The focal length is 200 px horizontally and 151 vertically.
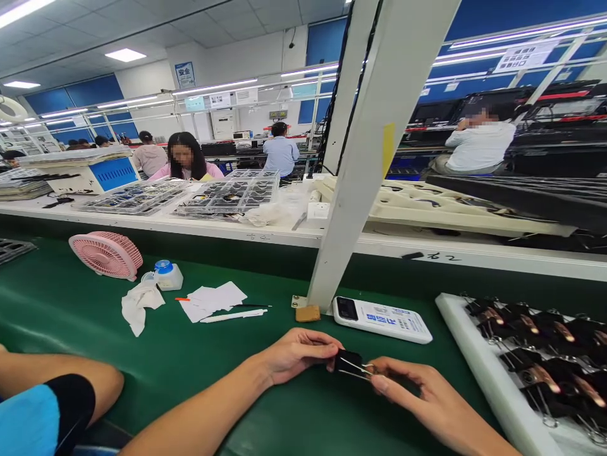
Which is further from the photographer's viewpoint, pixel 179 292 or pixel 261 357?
pixel 179 292

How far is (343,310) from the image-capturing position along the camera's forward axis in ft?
1.498

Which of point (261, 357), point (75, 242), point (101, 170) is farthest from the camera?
point (101, 170)

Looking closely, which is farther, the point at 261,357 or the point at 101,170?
the point at 101,170

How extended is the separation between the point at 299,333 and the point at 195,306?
0.244 meters

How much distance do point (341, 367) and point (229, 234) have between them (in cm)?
29.6

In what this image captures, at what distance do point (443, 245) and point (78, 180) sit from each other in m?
1.023

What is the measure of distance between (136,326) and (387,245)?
0.532m

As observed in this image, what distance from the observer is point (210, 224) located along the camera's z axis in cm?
36.3

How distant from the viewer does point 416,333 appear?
457mm

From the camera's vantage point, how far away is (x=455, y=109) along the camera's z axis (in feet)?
9.845

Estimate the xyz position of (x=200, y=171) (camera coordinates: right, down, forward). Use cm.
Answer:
(-62.8, -48.1, 110.9)

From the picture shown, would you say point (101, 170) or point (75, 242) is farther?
point (101, 170)

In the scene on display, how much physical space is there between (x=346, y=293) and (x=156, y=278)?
45.9 cm

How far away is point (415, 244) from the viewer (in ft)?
1.252

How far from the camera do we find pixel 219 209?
41.0 cm

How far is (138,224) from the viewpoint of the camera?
37.7 centimetres

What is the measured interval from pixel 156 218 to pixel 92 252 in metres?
0.236

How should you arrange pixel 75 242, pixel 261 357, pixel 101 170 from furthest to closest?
pixel 101 170, pixel 75 242, pixel 261 357

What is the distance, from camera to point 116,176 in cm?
54.5

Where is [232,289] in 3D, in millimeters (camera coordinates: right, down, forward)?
(-175, 208, 477)

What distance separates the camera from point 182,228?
36.3 cm

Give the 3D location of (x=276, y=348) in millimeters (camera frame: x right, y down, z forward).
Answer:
(-41, 238, 305)
